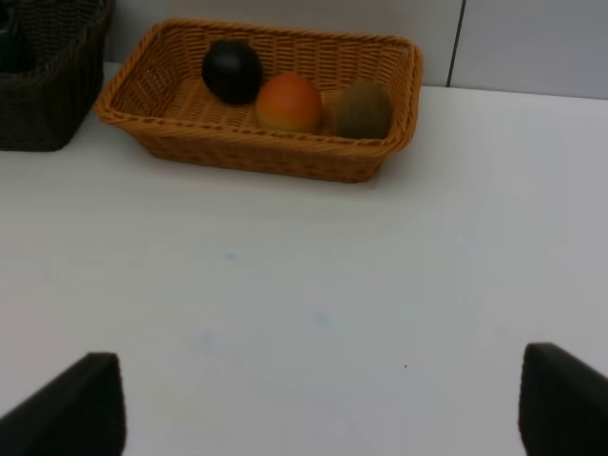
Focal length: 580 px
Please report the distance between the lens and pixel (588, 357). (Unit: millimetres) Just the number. 422
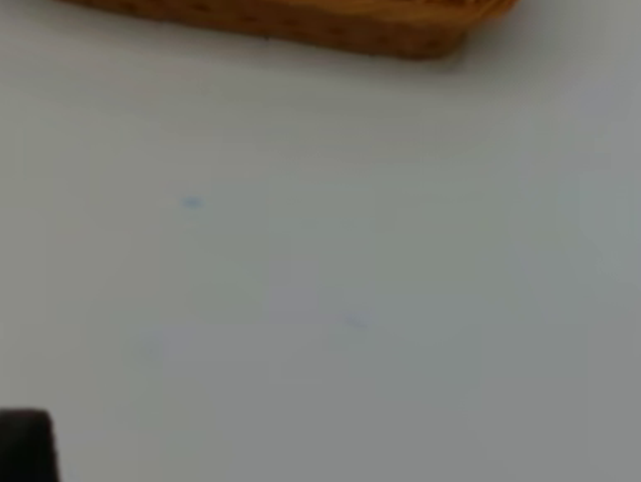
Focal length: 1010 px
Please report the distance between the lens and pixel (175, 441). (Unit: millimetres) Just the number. 420
